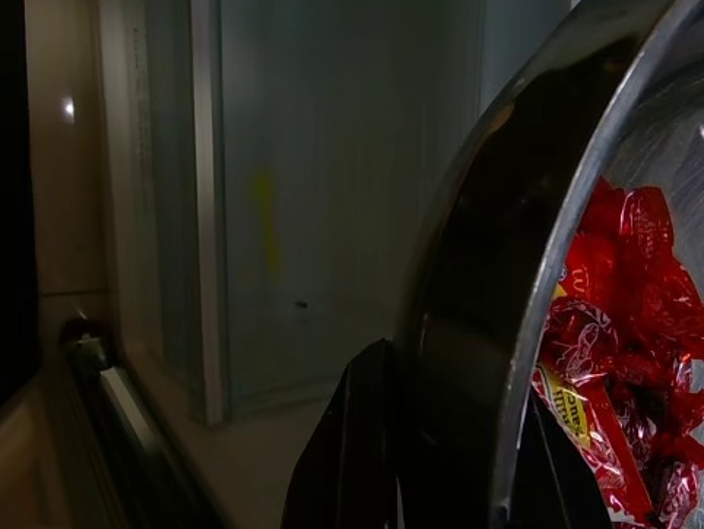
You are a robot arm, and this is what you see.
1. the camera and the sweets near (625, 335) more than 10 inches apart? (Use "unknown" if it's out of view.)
no
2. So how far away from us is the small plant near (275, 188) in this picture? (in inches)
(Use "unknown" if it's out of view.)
unknown
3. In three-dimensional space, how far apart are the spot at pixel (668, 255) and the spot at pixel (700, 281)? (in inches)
1.4 inches
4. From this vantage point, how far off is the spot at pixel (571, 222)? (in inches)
2.5 inches
